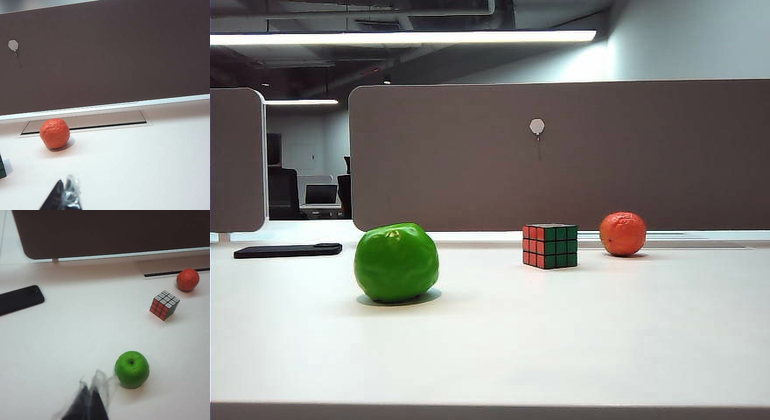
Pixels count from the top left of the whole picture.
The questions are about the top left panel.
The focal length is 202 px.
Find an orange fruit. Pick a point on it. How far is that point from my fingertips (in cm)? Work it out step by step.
Where the fingertips would meet: pixel (65, 183), depth ≈ 9.6 cm
Orange fruit: pixel (54, 133), depth ≈ 46.7 cm
Forward = object depth - fingertip depth = 46.7 - 9.6 = 37.1 cm
Right of the fingertips ≈ -6.0 cm
Down from the fingertips ≈ 2.8 cm
Distance = sqrt(forward^2 + right^2 + down^2) = sqrt(37.1^2 + (-6.0)^2 + 2.8^2) = 37.7 cm
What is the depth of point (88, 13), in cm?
58.0
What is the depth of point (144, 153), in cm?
43.6
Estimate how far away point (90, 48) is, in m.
0.62
